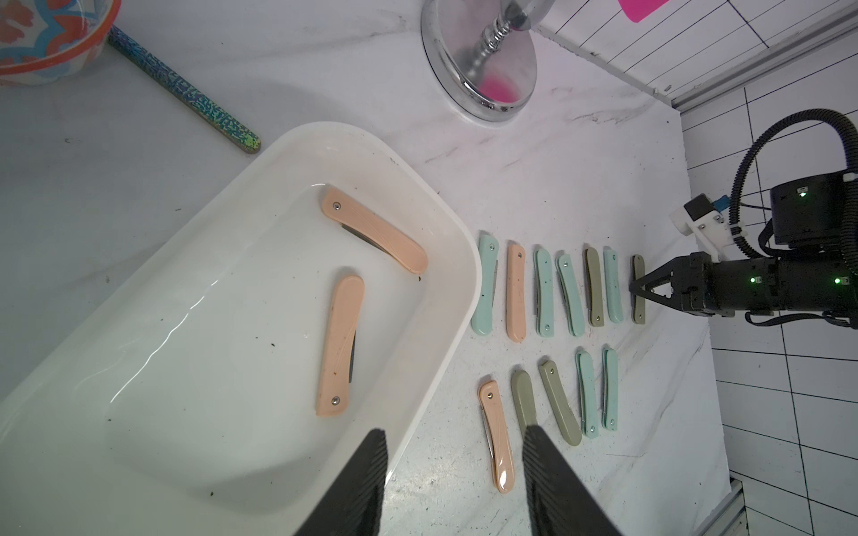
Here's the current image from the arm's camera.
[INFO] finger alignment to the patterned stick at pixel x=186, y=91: left: 17.0 cm / up: 9.6 cm
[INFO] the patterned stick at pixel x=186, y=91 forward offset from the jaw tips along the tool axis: 16.6 cm
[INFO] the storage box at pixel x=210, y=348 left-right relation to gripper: left
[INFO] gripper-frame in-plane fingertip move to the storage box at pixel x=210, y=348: left: 14.7 cm / down: 4.1 cm
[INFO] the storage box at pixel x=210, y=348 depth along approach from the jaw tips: 8.7 cm
